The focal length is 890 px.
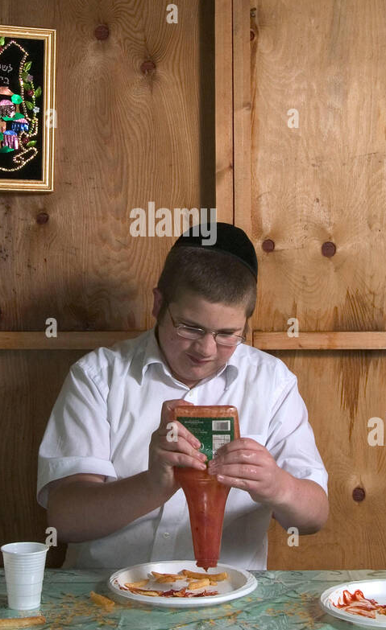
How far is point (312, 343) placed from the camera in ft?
8.58

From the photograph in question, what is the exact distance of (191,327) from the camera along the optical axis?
210cm

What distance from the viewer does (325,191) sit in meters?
2.65

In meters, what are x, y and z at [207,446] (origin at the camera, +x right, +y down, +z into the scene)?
(0.03, 0.25, 1.72)

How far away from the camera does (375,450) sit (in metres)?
2.68

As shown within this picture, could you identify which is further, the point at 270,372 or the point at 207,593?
the point at 270,372

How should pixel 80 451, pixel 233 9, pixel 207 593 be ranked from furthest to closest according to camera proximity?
pixel 233 9, pixel 80 451, pixel 207 593

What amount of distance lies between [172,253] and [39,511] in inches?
36.8

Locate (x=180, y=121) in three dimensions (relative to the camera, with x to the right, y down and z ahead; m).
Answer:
(-0.04, -0.58, 2.62)

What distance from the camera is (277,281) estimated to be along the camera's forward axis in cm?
264

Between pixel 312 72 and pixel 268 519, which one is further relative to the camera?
pixel 312 72

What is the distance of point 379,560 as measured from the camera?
2.70 m

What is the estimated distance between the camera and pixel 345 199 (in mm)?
2655

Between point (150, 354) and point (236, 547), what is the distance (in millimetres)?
513

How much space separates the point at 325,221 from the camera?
266 cm

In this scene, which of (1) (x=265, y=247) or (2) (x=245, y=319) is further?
(1) (x=265, y=247)

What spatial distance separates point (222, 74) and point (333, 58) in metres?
0.35

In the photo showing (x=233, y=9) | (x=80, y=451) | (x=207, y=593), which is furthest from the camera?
(x=233, y=9)

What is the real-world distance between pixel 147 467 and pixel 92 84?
3.94ft

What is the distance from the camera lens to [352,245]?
2.66m

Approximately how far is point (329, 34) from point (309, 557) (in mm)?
1574

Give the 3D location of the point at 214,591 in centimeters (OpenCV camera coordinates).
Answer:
(4, 51, 168)

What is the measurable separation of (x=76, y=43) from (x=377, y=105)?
3.04 ft
